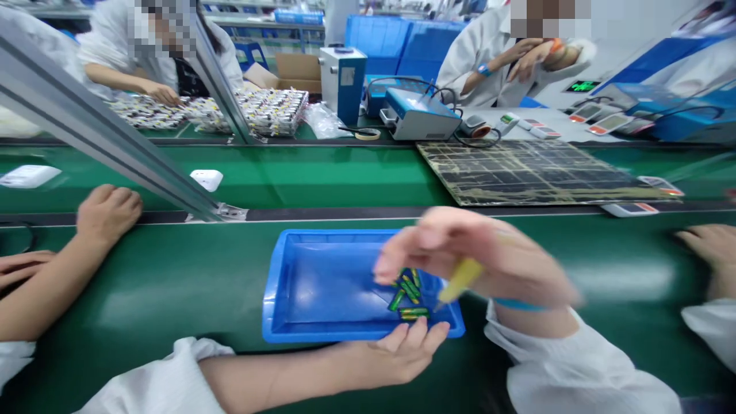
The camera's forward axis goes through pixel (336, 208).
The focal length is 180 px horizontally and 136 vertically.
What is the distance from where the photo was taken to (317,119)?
613 mm

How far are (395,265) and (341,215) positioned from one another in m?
0.306

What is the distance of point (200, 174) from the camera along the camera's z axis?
44.3 cm

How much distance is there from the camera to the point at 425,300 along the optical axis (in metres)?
0.292

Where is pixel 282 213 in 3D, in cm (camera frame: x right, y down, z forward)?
(-12.2, 1.6, 40.8)

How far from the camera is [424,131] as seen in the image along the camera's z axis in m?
0.551

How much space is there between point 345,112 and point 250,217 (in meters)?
0.547

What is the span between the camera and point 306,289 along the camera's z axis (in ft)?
0.992

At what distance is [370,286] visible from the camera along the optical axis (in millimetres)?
302

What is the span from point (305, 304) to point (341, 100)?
0.718 m

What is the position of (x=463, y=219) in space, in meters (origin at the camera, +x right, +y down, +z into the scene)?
(0.073, 0.009, 0.104)

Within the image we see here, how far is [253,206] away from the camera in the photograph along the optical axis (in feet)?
2.803

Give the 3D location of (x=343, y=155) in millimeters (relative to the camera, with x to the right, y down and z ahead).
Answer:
(31, -299, 786)

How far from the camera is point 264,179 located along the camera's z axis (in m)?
0.745

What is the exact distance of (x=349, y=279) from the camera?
1.005 ft
